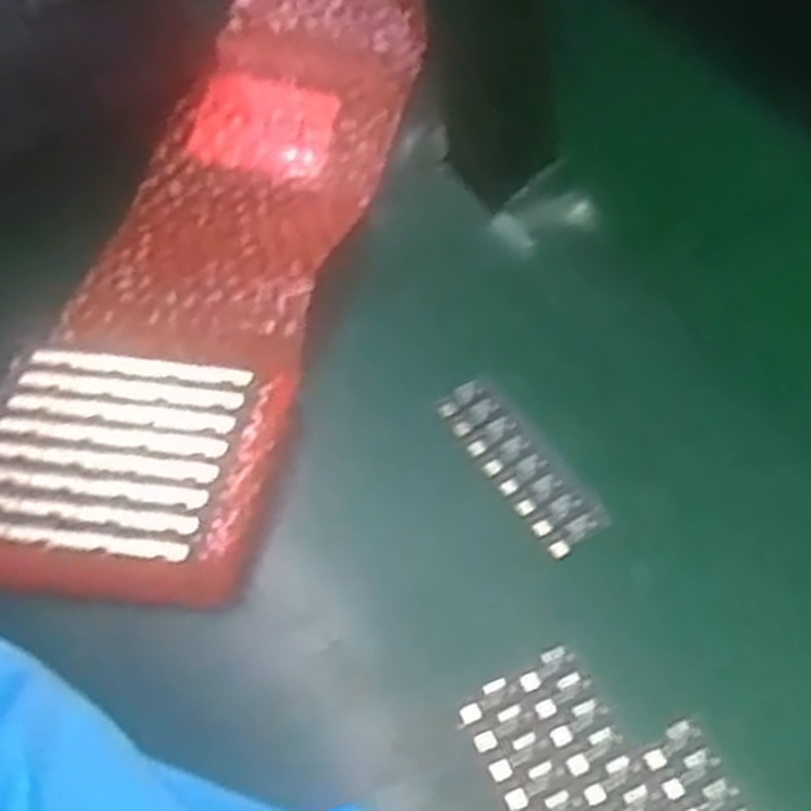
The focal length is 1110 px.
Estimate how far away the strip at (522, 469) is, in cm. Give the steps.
Edge pixels: (458, 386), (584, 540)
Actual span: about 8.5 cm
Apparent span = sqrt((584 - 458)^2 + (540 - 386)^2) = 199 px
Depth = focal length * actual span / apparent span = 1110 * 8.5 / 199 = 47.4 cm
